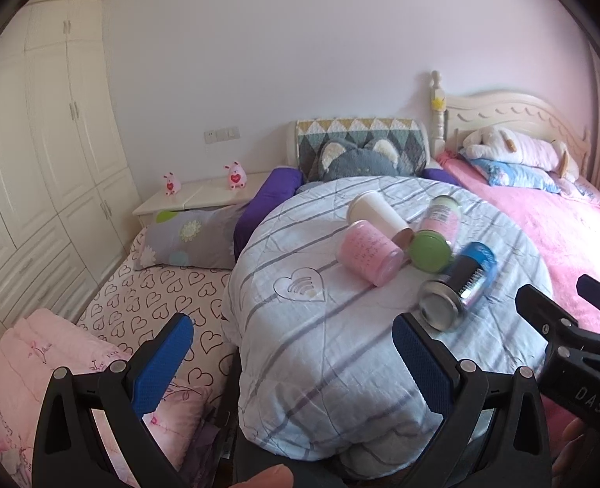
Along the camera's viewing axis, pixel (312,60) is 104.9 centimetres out.
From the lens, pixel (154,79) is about 114.8 centimetres away.
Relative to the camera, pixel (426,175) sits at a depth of 100.7 centimetres.
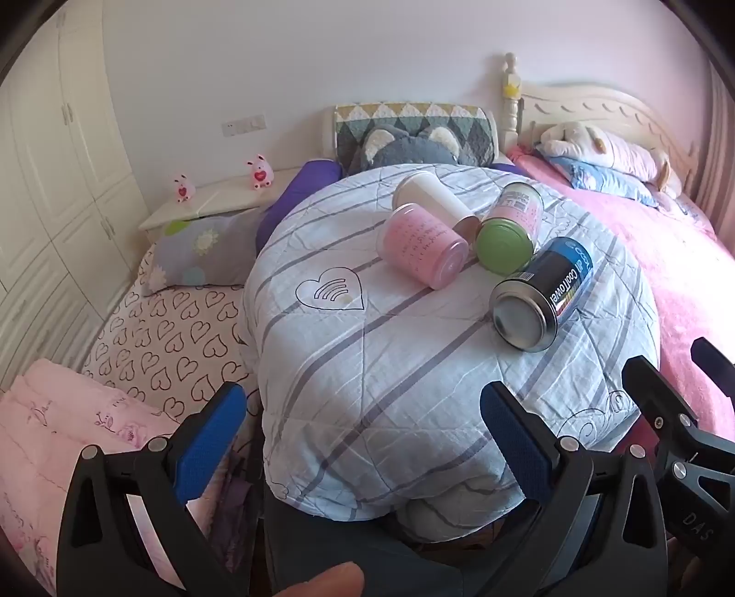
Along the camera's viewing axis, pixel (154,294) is 101.9 centimetres out.
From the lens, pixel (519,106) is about 94.1 centimetres away.
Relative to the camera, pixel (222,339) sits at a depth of 81.6 centimetres.
